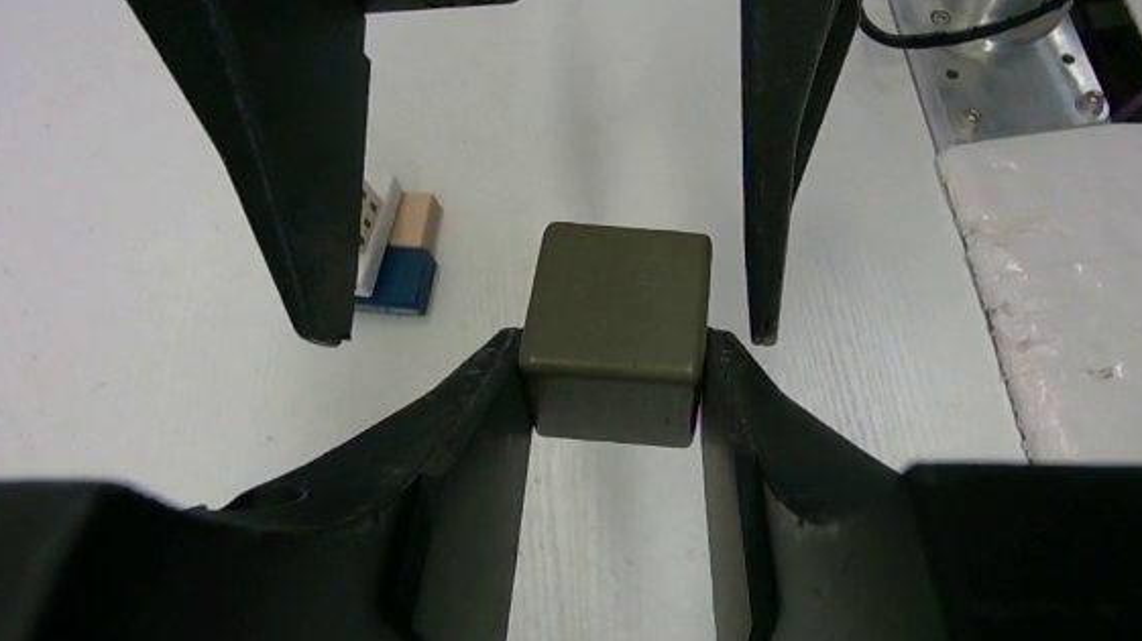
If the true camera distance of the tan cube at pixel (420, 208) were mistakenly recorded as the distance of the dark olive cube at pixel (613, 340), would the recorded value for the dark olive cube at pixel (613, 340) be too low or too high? Too high.
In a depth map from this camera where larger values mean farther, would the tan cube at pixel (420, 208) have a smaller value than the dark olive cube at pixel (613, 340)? No.
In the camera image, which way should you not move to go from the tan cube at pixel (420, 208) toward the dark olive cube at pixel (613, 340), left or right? Left.
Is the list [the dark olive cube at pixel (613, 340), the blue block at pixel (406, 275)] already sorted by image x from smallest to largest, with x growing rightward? No.
